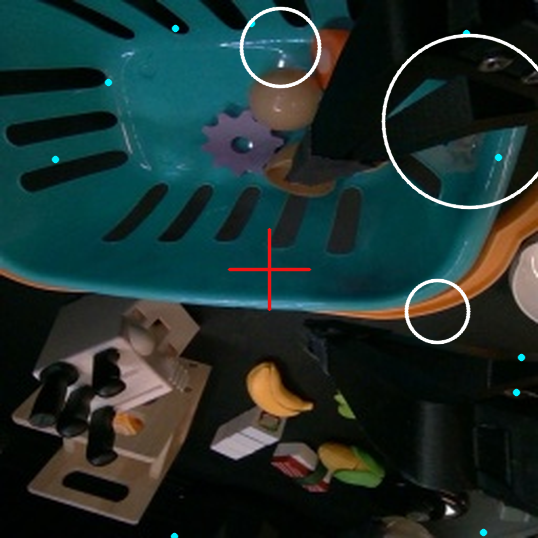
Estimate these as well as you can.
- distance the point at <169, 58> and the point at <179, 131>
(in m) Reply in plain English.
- My estimate is 0.051 meters.
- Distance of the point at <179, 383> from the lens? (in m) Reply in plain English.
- Its depth is about 0.387 meters.
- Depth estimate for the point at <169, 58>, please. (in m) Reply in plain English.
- It's about 0.242 meters away.
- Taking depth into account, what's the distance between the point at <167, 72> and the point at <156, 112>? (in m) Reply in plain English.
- 0.030 meters
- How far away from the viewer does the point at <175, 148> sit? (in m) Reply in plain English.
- Its depth is about 0.275 meters.
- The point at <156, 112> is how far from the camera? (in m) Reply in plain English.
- It's roughly 0.264 meters from the lens.
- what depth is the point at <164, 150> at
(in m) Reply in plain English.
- It's about 0.278 meters away.
